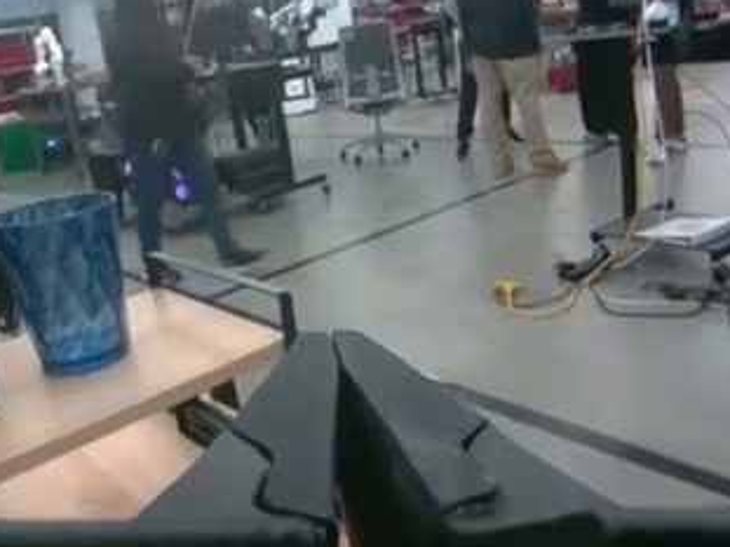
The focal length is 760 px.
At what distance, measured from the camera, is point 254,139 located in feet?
17.489

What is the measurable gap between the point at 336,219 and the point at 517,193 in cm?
113.1

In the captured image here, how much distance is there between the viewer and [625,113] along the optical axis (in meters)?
3.637

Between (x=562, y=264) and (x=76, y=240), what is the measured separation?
3.255 metres

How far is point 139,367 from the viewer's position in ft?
1.698

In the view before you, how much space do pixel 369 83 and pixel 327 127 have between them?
71.2cm

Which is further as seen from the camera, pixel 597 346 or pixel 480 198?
pixel 480 198

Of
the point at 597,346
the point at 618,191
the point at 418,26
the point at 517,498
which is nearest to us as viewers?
the point at 517,498

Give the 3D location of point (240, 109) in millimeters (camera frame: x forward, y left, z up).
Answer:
(5200, 875, 1147)

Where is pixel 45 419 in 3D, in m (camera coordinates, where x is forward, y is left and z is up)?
(0.458, 0.200, -0.092)

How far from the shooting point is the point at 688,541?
3.9cm

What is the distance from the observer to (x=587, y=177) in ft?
16.600

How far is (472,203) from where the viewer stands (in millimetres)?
4777

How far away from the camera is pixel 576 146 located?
560.8 centimetres

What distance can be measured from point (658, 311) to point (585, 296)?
11.81 inches

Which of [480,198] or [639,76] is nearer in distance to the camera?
[639,76]

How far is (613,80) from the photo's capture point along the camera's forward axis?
359.0 centimetres

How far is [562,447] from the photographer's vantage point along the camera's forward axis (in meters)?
2.253

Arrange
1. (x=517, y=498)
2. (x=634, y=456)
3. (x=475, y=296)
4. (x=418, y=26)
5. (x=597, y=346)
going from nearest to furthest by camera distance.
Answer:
(x=517, y=498) < (x=634, y=456) < (x=597, y=346) < (x=475, y=296) < (x=418, y=26)

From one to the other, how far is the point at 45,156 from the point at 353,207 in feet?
6.916

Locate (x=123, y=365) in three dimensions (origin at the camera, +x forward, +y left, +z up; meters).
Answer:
(0.524, 0.171, -0.065)

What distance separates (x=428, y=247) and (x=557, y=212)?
0.832 m

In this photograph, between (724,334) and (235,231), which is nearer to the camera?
(724,334)
